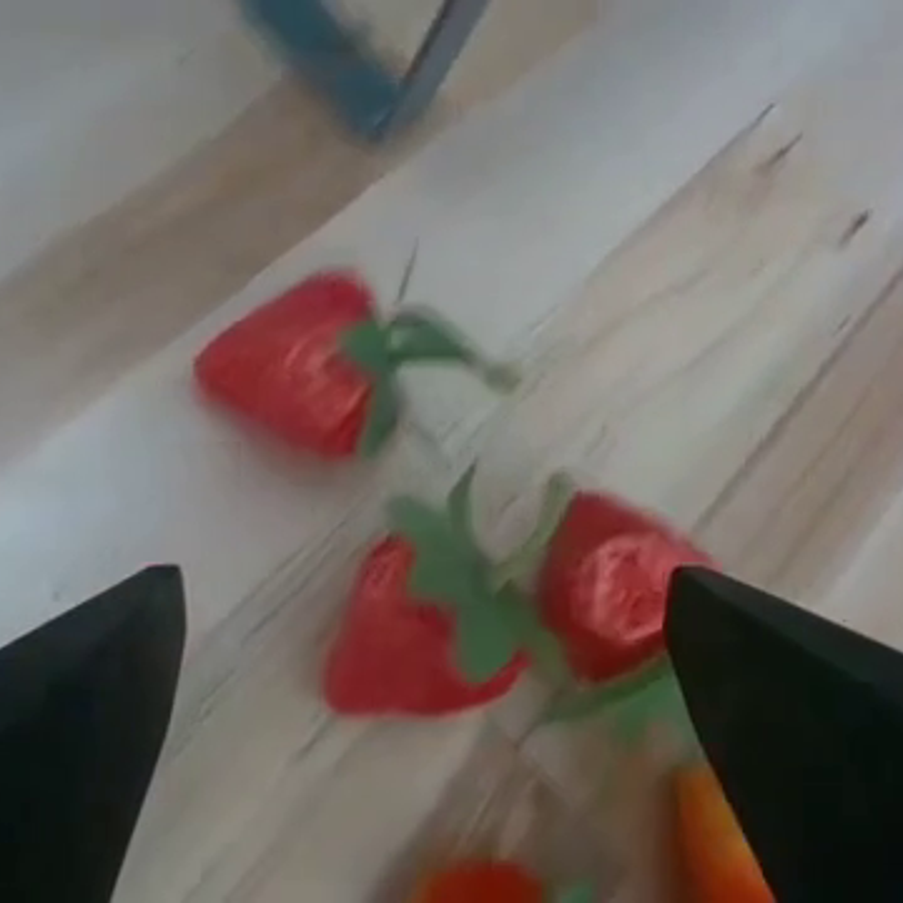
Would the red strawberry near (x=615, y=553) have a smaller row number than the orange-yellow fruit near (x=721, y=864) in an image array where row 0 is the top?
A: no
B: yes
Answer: B
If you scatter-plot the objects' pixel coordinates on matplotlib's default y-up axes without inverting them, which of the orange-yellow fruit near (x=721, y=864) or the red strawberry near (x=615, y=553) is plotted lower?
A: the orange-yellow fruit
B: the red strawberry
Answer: B
